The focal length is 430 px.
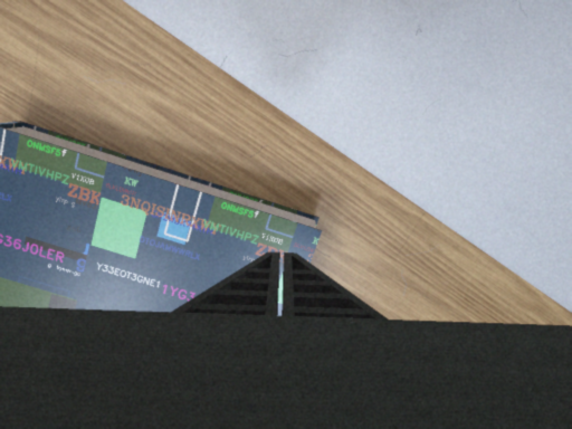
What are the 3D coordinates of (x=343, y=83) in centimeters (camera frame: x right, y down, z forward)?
(2.6, -5.8, 19.1)

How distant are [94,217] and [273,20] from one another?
0.375 feet

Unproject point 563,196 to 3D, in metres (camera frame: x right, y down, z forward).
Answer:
(0.130, -0.009, 0.201)

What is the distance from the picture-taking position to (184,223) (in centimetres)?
18.5

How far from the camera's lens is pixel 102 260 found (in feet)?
0.625

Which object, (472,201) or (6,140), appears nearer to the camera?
(6,140)

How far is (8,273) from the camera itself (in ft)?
0.633

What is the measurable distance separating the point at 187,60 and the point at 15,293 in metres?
0.131

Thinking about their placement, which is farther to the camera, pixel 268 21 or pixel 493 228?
pixel 493 228

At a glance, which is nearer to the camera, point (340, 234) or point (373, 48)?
point (373, 48)

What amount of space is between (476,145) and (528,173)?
29 mm

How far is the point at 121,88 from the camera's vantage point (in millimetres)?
193

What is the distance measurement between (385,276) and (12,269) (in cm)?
17.3

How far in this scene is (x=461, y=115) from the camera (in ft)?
0.633

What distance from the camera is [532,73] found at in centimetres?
18.8

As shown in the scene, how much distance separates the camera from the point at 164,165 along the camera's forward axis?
7.93 inches

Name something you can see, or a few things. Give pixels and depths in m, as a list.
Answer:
- book (124,227): 0.186 m

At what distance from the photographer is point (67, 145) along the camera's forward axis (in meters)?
0.191
